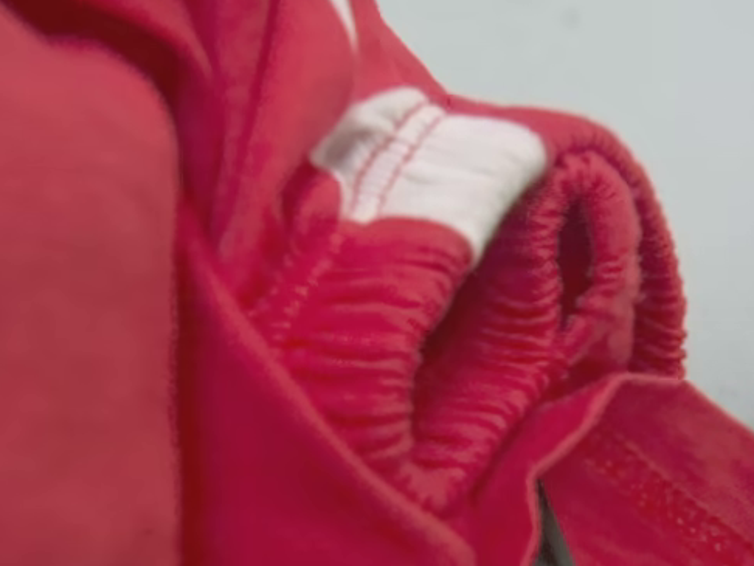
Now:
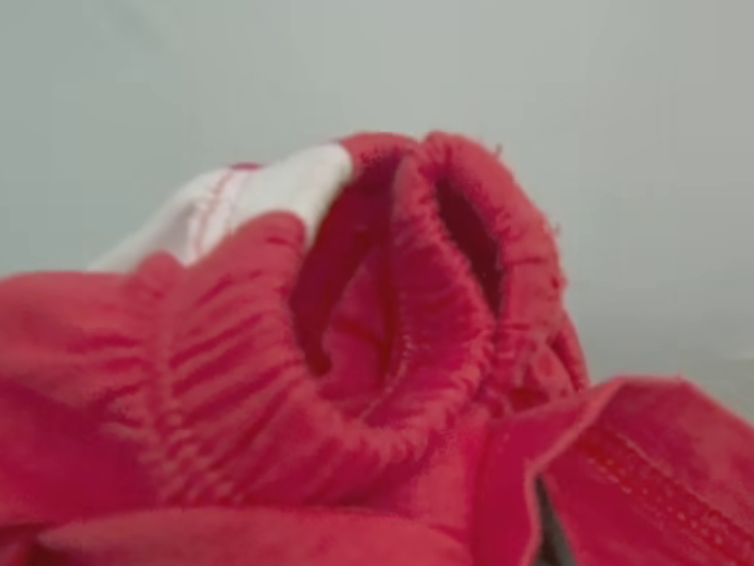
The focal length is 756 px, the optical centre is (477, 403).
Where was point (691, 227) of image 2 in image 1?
out of view
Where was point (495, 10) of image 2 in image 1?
out of view
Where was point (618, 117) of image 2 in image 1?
out of view
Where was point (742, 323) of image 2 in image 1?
out of view
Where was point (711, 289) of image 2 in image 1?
out of view
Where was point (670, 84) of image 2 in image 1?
out of view
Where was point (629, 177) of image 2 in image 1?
out of view
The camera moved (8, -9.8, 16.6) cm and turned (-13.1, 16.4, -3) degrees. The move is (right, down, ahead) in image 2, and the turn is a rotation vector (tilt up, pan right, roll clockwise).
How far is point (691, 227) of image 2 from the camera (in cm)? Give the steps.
Match in image 1: out of view, so can't triangulate
Depth ≈ 56.9 cm
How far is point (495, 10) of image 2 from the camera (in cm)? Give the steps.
Match in image 1: out of view, so can't triangulate
Depth ≈ 45.5 cm
